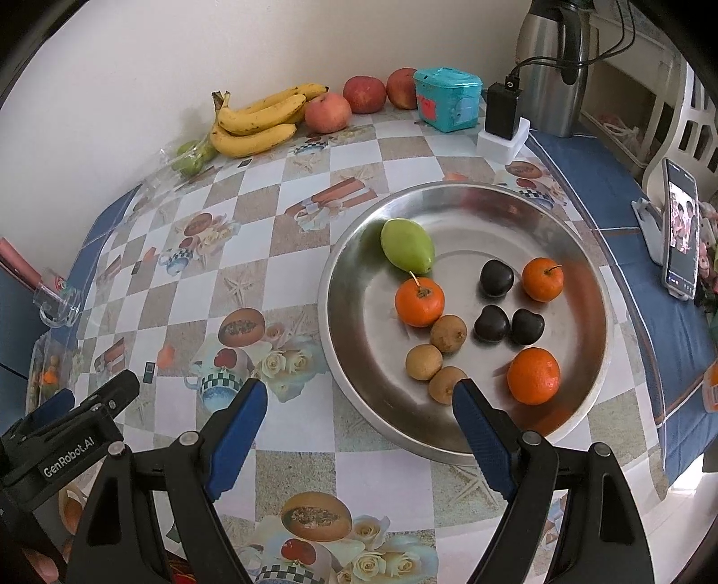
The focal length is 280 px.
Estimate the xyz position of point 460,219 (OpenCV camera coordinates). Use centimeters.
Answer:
(9.5, -8.4, 23.5)

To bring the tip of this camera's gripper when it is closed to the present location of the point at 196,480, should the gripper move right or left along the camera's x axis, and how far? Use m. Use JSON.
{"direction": "left", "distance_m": 0.043}

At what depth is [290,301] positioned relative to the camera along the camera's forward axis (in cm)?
23.8

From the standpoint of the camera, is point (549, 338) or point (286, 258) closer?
point (549, 338)

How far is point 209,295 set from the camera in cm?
26.2

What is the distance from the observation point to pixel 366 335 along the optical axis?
207 mm

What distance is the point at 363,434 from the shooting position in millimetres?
178

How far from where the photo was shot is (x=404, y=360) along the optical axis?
0.640 ft

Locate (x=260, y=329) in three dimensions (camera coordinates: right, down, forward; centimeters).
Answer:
(-8.5, 1.7, 23.2)

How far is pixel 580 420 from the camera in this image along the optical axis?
0.121 meters

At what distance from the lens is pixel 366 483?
161mm

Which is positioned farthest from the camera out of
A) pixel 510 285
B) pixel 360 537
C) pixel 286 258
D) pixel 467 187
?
pixel 286 258

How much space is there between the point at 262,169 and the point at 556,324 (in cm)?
40.0

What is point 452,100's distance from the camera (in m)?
0.266

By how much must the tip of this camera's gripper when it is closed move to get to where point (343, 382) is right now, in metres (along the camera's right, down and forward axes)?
(-0.010, 0.008, 0.036)

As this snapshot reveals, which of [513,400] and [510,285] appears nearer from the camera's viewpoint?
[513,400]

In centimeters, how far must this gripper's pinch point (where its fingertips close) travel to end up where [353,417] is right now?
6.9

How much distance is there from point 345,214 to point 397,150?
0.418 ft

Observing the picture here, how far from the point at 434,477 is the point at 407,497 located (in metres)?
0.023

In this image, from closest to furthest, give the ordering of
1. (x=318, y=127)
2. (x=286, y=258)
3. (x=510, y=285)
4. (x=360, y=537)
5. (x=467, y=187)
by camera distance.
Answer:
(x=360, y=537) → (x=510, y=285) → (x=467, y=187) → (x=286, y=258) → (x=318, y=127)

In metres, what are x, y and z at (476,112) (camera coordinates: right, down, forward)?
(0.168, -0.278, 0.289)

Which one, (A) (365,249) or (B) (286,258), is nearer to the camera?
(A) (365,249)

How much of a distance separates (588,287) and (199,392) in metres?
0.348

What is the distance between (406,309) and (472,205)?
128 millimetres

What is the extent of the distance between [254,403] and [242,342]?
143mm

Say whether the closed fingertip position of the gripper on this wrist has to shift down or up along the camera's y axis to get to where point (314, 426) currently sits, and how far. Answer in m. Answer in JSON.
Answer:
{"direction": "down", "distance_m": 0.049}

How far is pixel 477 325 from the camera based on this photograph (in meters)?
0.183
